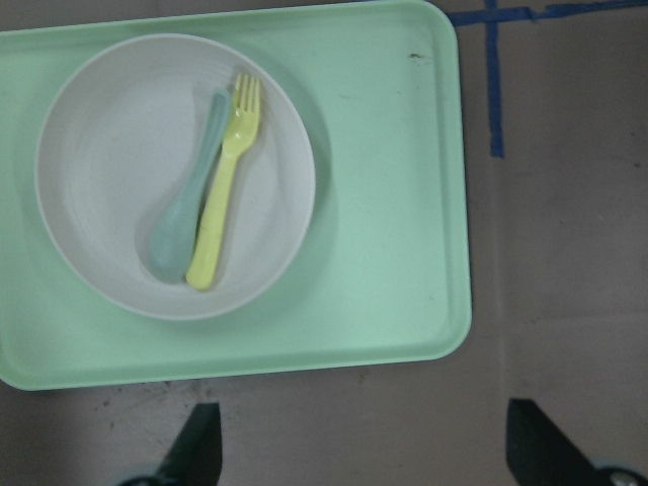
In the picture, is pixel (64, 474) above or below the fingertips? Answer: below
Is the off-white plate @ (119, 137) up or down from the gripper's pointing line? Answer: up
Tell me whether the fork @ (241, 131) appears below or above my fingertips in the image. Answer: above
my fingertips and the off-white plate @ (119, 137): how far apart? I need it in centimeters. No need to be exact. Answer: 29 centimeters
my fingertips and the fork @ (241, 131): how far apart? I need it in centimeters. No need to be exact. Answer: 24 centimeters
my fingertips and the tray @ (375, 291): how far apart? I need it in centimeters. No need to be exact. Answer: 21 centimeters
